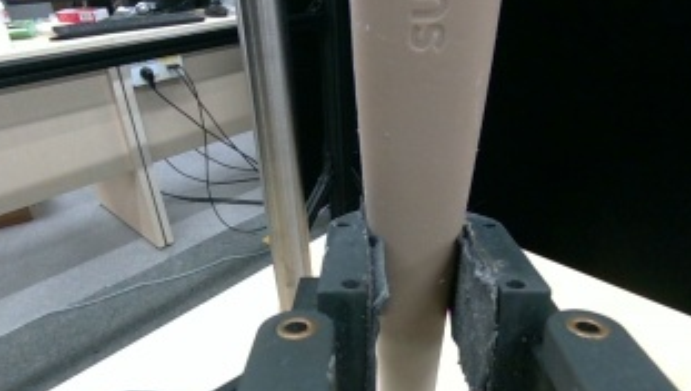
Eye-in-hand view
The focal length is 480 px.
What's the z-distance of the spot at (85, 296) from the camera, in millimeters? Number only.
1541

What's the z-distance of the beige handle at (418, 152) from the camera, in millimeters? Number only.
80

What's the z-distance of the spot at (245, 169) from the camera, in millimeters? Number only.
2166

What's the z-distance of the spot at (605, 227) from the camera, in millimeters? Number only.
925

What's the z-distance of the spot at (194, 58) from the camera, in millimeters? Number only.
1593

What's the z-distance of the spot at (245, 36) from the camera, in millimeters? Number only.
184

